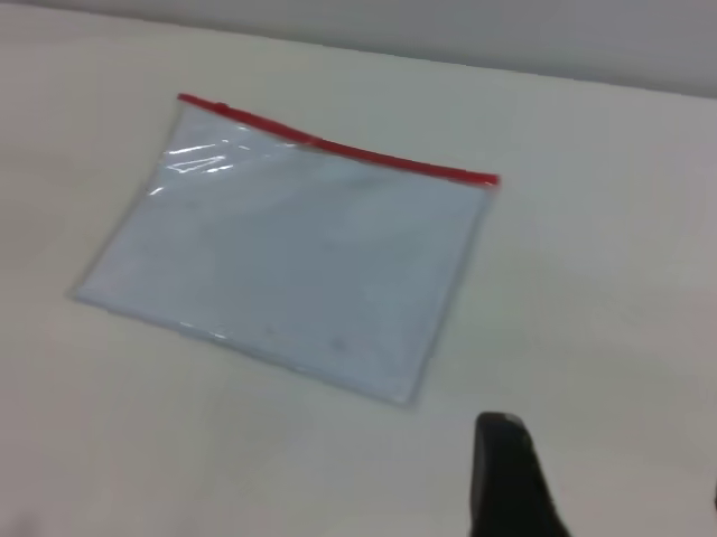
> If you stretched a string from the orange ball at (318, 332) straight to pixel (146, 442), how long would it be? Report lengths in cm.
not in view
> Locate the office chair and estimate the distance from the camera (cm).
not in this picture
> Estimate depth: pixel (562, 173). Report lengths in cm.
60.1
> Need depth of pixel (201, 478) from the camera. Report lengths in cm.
48.9
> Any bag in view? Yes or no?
yes
